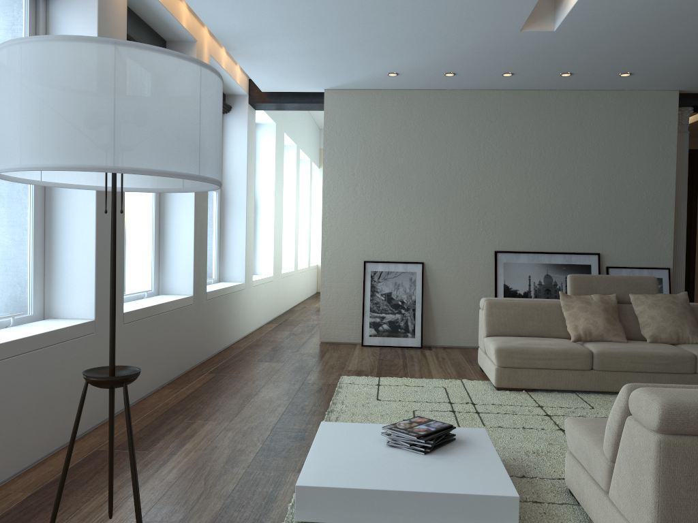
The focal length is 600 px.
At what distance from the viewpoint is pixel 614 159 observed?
22.6 ft

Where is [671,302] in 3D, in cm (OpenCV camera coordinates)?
(280, 35, 524)

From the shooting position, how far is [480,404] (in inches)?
174

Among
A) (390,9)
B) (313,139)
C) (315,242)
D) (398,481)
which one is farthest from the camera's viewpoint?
(315,242)

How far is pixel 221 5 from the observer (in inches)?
184

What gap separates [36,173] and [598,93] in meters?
6.38

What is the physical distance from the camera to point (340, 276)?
7.14m

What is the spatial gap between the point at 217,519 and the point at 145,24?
4127mm

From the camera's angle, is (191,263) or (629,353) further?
(191,263)

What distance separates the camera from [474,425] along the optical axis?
3.92 metres

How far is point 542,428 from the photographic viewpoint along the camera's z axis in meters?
3.86

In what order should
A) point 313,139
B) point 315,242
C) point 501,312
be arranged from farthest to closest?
point 315,242 > point 313,139 > point 501,312

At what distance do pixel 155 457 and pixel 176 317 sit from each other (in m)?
1.99

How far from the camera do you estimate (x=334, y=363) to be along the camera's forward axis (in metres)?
5.93

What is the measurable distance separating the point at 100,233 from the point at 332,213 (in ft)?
12.0

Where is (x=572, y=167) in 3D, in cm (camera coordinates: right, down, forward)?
(256, -108, 692)

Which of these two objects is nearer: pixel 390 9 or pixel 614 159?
pixel 390 9

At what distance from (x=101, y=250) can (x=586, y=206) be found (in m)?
5.33

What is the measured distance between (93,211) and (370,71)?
11.8 ft

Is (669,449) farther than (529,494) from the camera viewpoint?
No

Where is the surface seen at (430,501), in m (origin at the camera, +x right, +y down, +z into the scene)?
(0.33, 0.97, 2.43)

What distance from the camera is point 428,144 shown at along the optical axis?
23.1 ft

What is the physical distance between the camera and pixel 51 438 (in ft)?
10.7
